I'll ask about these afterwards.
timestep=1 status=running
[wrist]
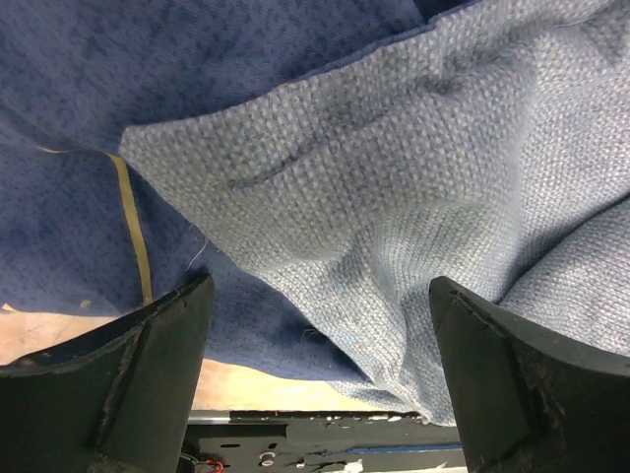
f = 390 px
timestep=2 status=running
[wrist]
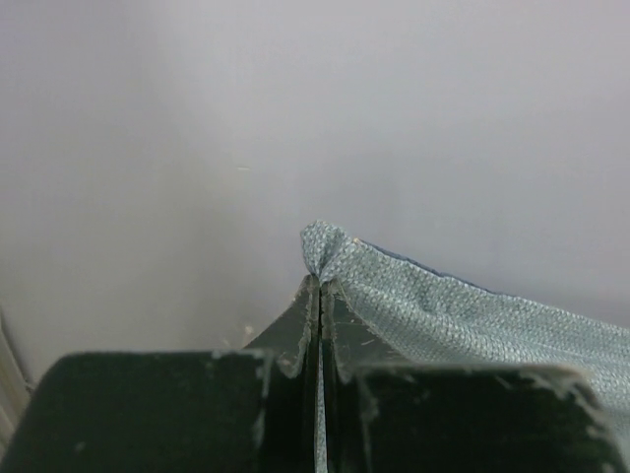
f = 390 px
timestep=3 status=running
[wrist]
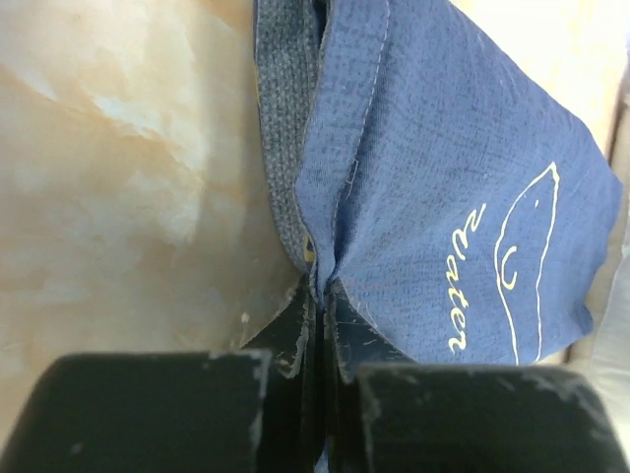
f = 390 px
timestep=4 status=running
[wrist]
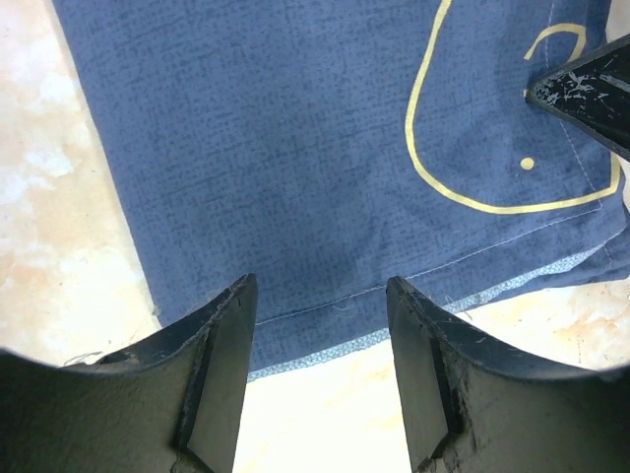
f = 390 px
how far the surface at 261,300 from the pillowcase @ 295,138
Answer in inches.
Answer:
Just about 3.3 inches.
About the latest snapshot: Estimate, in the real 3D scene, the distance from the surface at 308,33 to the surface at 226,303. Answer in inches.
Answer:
Just about 5.1 inches.
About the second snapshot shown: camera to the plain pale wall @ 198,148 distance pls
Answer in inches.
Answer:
I'd estimate 9.3 inches.
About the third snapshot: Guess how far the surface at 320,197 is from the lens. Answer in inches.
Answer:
5.1 inches, roughly.
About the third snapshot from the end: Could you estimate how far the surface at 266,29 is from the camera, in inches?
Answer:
It's 7.9 inches away.
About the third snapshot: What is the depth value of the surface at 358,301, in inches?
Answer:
About 6.5 inches.
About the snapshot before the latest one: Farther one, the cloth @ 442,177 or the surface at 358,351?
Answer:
The cloth @ 442,177, I'd say.
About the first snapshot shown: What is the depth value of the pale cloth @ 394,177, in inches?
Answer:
About 4.2 inches from the camera.
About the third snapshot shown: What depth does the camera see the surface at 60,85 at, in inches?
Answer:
Estimated at 3.6 inches.
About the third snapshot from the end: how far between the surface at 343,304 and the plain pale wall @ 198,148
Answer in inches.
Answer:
Best guess: 6.5 inches.
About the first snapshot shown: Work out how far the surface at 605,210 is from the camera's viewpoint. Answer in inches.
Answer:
Looks like 7.1 inches.
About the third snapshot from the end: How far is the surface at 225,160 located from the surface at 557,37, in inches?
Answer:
Roughly 7.8 inches in a straight line.
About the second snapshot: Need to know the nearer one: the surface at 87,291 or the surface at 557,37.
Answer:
Looks like the surface at 557,37.
